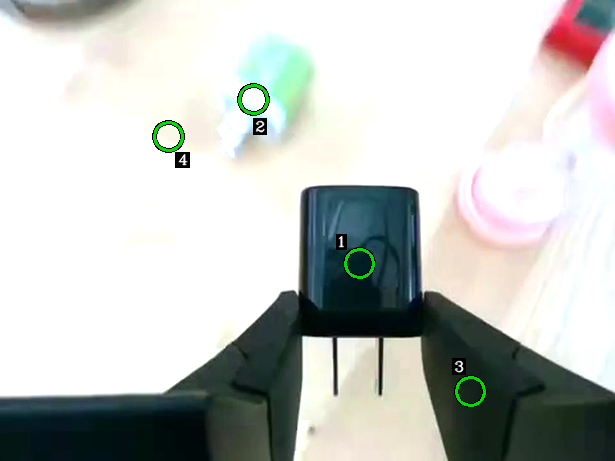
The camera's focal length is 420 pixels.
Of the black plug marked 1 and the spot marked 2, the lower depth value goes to the black plug marked 1.
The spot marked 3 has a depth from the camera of 3 in.
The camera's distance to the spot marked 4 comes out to 8 in.
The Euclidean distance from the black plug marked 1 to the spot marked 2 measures 4 in.
